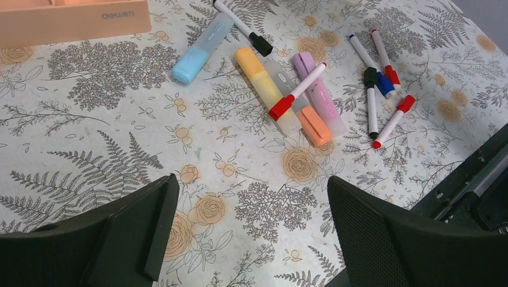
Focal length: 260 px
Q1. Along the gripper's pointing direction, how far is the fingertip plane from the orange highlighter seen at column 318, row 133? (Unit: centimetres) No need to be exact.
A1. Looks like 11 cm.

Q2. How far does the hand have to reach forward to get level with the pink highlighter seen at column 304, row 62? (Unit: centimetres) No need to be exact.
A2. About 20 cm along the axis.

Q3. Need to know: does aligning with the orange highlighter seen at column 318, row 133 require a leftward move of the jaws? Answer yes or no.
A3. No

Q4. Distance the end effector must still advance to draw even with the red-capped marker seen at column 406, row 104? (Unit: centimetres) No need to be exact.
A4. Around 18 cm to go.

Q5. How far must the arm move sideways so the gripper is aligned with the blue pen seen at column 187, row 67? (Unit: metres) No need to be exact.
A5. 0.07 m to the left, more or less.

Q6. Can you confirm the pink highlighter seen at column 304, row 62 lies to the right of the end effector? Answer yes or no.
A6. Yes

